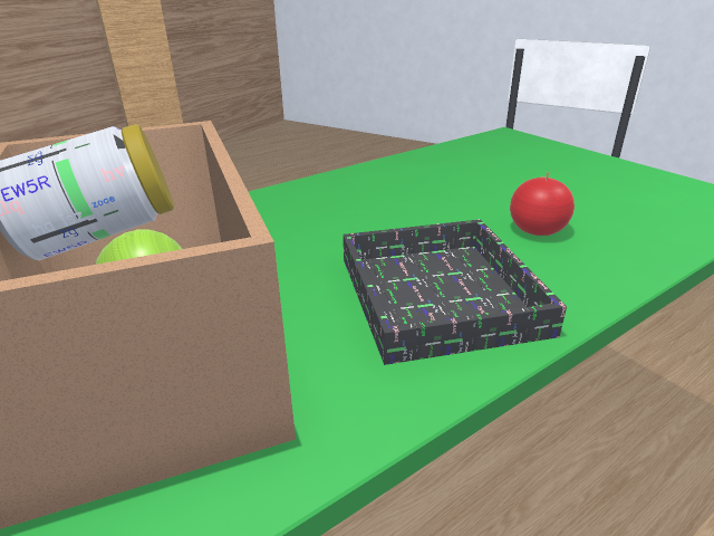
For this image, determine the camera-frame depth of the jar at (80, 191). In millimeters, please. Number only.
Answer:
397
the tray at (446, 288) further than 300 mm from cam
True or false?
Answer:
True
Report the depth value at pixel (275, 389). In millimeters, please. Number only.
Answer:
356
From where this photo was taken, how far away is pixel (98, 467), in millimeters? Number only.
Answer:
334
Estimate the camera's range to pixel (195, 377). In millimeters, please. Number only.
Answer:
327
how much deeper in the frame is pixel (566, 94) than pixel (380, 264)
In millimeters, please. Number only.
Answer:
1155
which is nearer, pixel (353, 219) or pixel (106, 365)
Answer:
pixel (106, 365)
